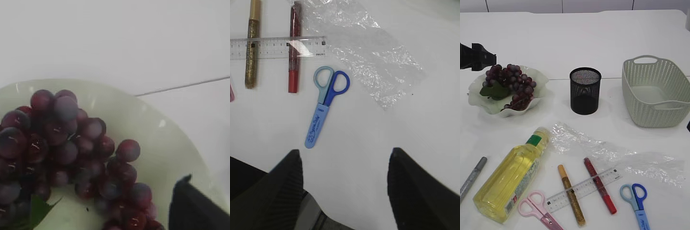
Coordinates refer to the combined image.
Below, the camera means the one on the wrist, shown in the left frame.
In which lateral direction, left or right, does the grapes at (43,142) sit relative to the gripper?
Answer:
Left.
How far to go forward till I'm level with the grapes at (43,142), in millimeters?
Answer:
About 98 mm.
